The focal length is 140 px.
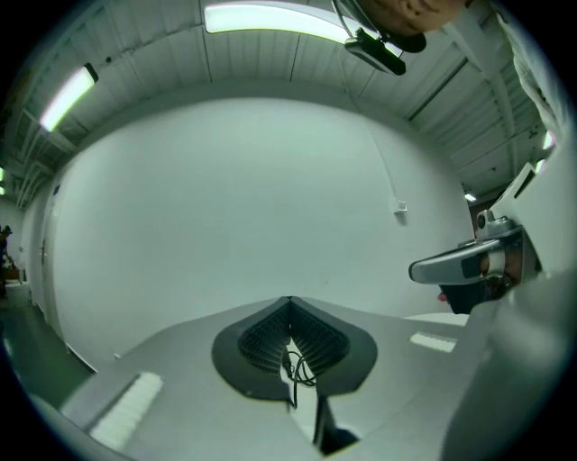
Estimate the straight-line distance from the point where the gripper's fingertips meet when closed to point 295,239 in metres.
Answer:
0.437

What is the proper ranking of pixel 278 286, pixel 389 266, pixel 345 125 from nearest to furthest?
pixel 278 286, pixel 389 266, pixel 345 125

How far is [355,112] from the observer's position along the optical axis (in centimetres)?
80.5

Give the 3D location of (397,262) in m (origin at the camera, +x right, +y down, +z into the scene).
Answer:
(0.569, 0.171, 0.601)

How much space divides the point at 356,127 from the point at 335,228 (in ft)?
2.557

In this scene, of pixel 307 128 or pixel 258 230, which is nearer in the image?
pixel 258 230

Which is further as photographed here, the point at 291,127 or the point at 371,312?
the point at 291,127

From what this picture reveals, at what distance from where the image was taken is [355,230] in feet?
1.962

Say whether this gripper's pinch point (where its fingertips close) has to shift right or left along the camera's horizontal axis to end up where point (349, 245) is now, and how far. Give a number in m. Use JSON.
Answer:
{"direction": "right", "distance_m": 0.260}

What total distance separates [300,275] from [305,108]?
1.022 meters

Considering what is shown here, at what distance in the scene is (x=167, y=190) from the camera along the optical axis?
499mm

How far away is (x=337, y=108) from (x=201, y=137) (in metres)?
0.953

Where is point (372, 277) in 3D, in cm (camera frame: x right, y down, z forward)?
(39.2, 22.5, 56.5)

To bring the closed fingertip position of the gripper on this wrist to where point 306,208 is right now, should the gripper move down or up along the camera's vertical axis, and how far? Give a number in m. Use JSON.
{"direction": "up", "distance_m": 0.149}

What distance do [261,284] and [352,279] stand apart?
391 mm

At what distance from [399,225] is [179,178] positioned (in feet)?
3.857

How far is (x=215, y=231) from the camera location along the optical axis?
1.648ft

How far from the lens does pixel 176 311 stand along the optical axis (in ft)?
1.334

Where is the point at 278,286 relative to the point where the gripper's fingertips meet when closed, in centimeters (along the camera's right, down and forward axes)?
(-5.3, 16.5, 39.0)

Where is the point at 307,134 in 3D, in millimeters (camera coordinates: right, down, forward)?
(102, -543, 671)

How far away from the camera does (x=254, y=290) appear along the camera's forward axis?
48.2 cm

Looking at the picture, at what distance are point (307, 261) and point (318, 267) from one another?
5.3 cm

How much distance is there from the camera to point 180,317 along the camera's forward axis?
0.406 m

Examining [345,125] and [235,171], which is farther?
[345,125]

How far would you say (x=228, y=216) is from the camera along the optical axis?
52.3cm

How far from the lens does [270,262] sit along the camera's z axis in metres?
0.513

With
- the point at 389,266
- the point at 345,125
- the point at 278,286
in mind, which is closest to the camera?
the point at 278,286
